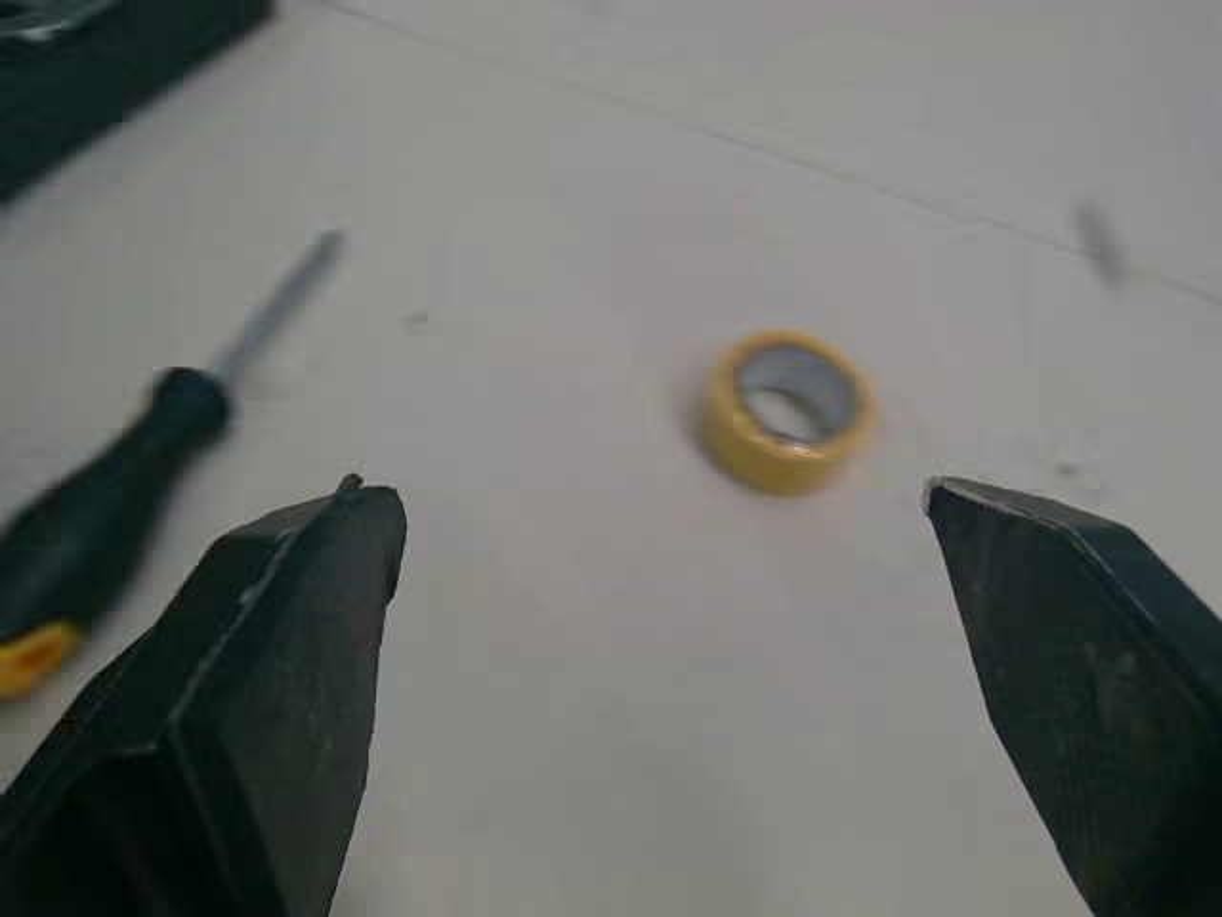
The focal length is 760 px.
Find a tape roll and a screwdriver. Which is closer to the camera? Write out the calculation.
Tape roll: at (787, 363), depth: about 23.4 cm
Screwdriver: at (73, 545), depth: about 17.5 cm
Comparison: 17.5 < 23.4
Closer: screwdriver
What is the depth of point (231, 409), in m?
0.210
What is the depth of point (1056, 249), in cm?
33.1
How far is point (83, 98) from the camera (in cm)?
26.5
